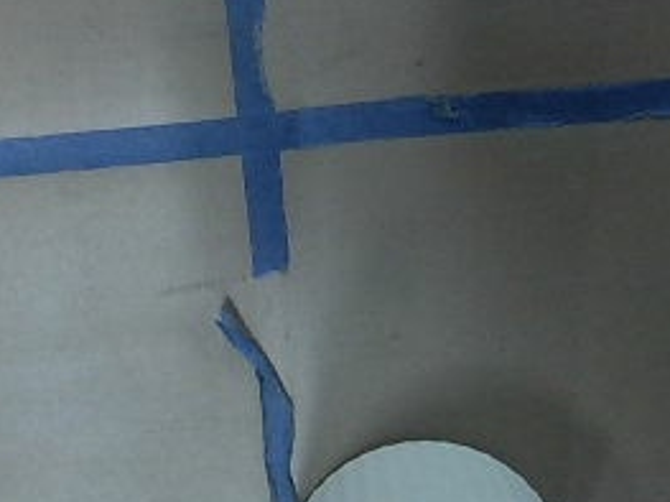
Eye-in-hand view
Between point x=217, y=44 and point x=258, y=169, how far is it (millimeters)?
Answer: approx. 33 millimeters
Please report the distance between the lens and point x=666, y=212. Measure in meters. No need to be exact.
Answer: approx. 0.31 meters
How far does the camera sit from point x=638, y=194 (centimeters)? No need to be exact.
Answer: approx. 31 centimeters
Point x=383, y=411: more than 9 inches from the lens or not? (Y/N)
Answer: Y
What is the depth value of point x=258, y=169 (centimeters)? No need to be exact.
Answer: approx. 30 centimeters
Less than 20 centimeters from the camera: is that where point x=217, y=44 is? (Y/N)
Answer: N
